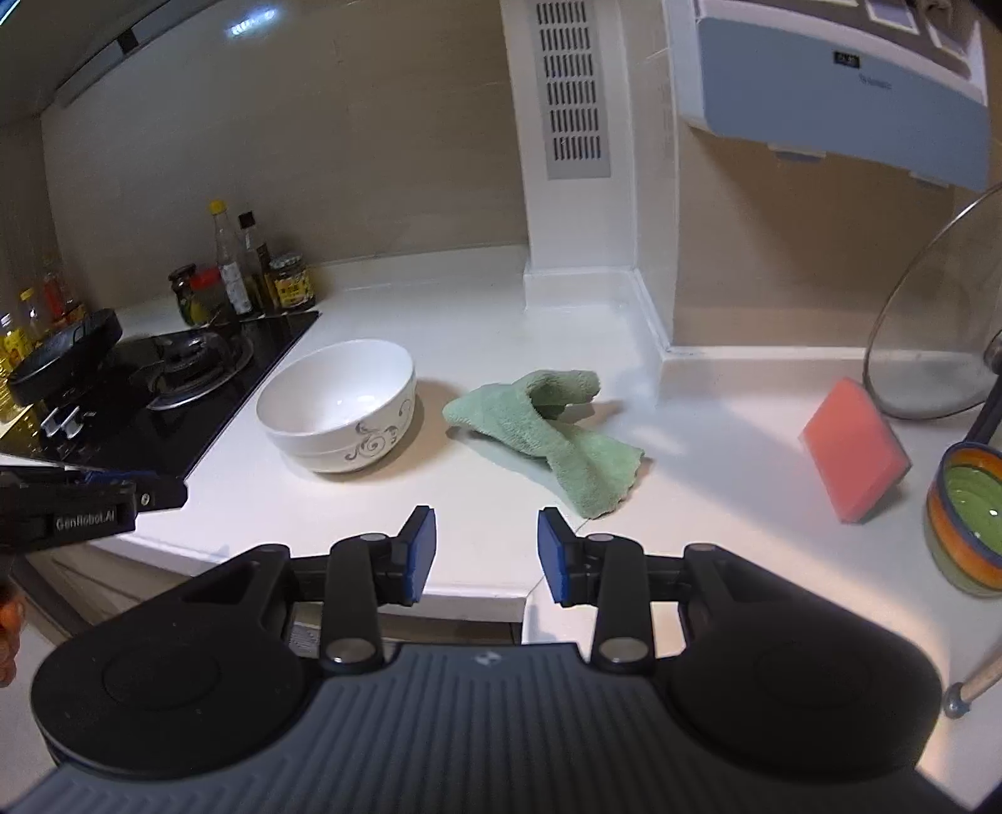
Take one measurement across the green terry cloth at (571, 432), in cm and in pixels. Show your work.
Actual size ≈ 13.3 cm
Endpoints: (501, 383), (636, 477)
Size in pixels = sqrt((636 - 501)^2 + (477 - 383)^2) = 165 px
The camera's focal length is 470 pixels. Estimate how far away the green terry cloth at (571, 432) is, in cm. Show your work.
Depth = focal length * actual size / size in pixels = 470 * 13.3 / 165 = 37.9 cm
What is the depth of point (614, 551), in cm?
9.1
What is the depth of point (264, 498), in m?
0.406
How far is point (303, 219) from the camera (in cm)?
75.1
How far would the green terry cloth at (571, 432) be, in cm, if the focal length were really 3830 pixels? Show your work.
Depth = focal length * actual size / size in pixels = 3830 * 13.3 / 165 = 308.7 cm
